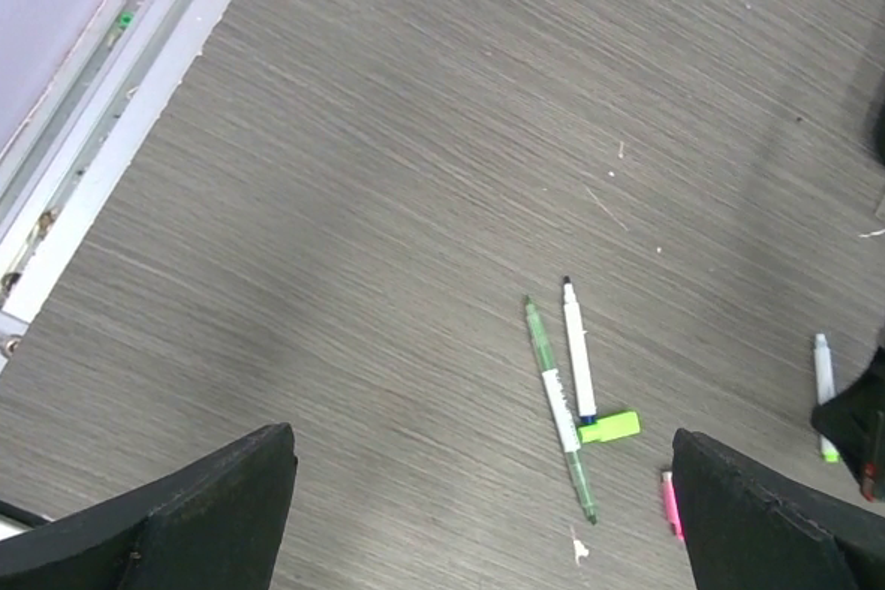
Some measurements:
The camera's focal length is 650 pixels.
With respect to the neon green pen cap at (613, 427), the fingertips show up on the left side of the frame.
Toward the neon green pen cap at (613, 427), the thin green pen at (565, 426) needs a camera-frame move of 1 in right, 0 in down and 0 in forward.
